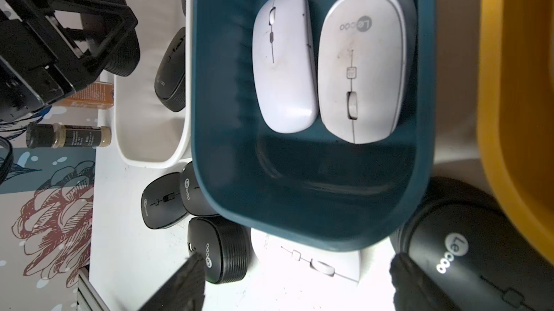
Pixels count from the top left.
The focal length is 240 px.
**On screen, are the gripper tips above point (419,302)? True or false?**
True.

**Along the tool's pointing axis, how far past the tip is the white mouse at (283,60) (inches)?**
4.8 in.

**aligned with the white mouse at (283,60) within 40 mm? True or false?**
False.

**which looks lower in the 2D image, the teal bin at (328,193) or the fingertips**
The fingertips.

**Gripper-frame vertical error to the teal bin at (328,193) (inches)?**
Down 1.2 in.

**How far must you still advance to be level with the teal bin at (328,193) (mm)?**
77 mm.

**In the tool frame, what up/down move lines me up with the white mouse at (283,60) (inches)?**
Up 2.0 in.

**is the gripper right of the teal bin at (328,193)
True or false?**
False.

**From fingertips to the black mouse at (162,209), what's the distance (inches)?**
10.2 in.

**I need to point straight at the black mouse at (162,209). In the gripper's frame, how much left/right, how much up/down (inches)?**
Left 6.6 in, then down 4.8 in.

